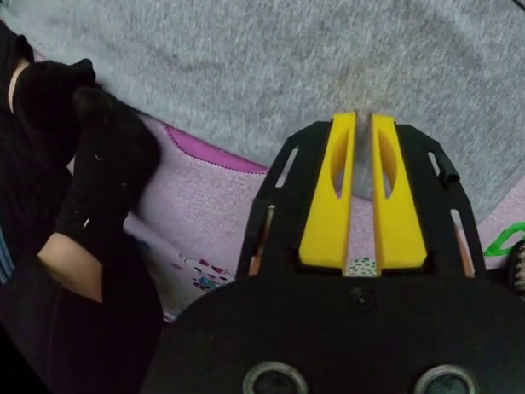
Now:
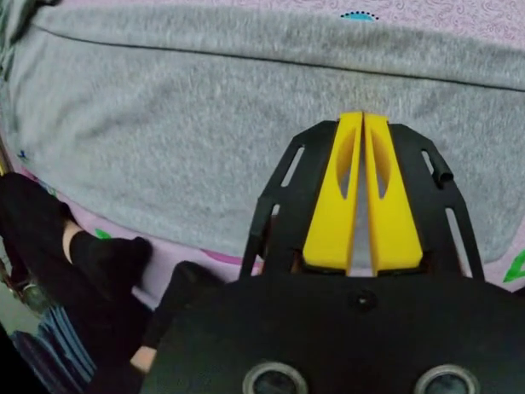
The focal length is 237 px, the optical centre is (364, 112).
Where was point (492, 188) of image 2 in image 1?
[503, 136]
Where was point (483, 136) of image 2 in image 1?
[516, 72]
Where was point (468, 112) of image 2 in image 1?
[511, 38]
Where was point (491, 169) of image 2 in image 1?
[510, 113]
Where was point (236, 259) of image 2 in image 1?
[187, 143]
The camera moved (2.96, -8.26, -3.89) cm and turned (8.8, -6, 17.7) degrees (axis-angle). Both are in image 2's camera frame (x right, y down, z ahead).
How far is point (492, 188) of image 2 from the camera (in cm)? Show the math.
Match in image 1: (503, 136)
Lens distortion: too large to triangulate
Depth ≈ 25.7 cm
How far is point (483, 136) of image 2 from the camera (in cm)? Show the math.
Match in image 1: (516, 72)
Lens distortion: too large to triangulate
Depth ≈ 23.4 cm
